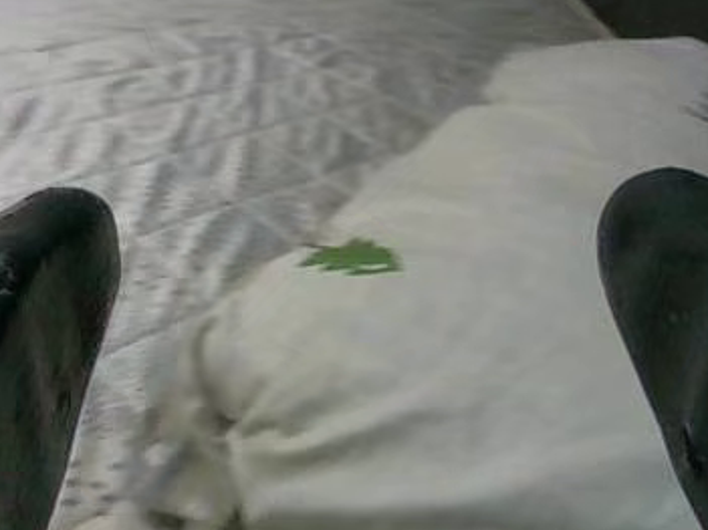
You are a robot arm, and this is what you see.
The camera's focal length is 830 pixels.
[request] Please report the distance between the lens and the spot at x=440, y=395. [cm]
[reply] About 35.6cm
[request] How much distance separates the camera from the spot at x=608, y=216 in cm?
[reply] About 10.6cm
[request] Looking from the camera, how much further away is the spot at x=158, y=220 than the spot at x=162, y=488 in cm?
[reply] About 25.2cm
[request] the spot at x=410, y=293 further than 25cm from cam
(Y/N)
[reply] Y
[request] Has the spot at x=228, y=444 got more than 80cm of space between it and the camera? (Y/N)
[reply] N
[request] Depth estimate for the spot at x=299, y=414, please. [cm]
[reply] About 37.6cm
